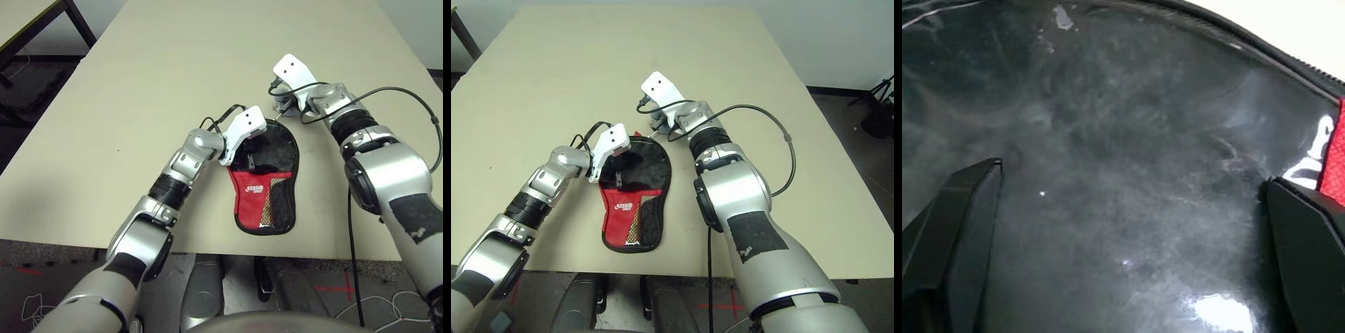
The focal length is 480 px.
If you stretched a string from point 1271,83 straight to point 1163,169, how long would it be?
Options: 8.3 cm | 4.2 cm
4.2 cm
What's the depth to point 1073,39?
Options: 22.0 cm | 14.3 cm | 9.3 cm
14.3 cm
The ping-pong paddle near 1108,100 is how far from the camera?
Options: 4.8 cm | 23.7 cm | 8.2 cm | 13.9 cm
13.9 cm
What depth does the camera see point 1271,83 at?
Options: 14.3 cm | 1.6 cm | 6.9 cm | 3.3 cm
14.3 cm
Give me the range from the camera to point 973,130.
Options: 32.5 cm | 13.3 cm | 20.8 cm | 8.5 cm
13.3 cm
